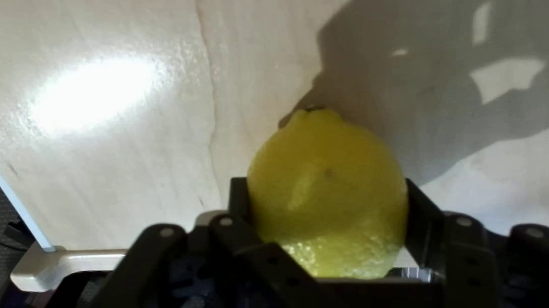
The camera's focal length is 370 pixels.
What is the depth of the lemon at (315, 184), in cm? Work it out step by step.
Real size ~ 6.4 cm
Edge pixels: (262, 146), (401, 246)
Size in pixels = sqrt((401 - 262)**2 + (246 - 146)**2) = 171 px
Depth = focal length * real size / size in pixels = 370 * 6.4 / 171 = 13.8 cm
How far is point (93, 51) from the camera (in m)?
0.159
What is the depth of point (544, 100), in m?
0.147
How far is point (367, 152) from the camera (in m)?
0.137
